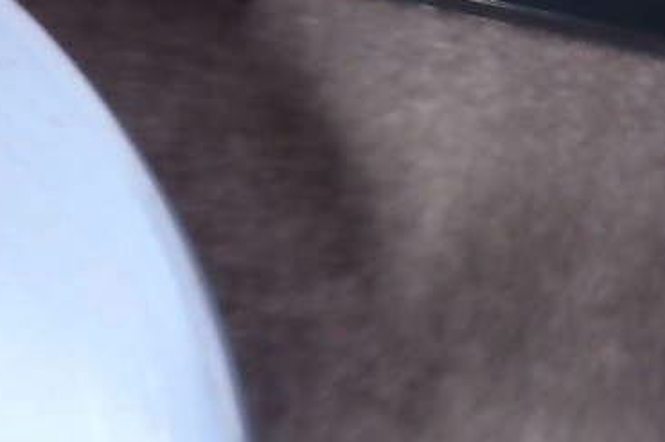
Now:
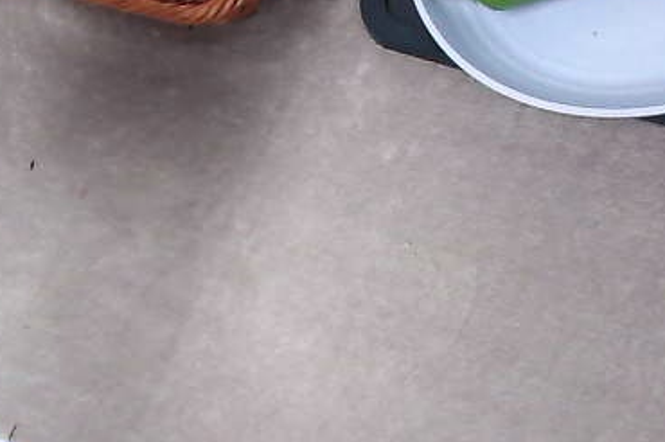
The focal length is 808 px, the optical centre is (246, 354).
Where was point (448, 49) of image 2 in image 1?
out of view
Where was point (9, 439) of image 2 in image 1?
out of view
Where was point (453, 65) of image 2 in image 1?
out of view
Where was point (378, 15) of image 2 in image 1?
out of view
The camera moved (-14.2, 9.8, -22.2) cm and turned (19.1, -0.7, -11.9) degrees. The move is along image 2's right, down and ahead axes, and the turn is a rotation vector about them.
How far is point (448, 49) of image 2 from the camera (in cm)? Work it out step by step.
Same point in image 1: out of view, so can't triangulate
Depth by eye ≈ 35.5 cm
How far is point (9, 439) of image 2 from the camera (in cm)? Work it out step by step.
Same point in image 1: out of view, so can't triangulate
Depth by eye ≈ 45.5 cm
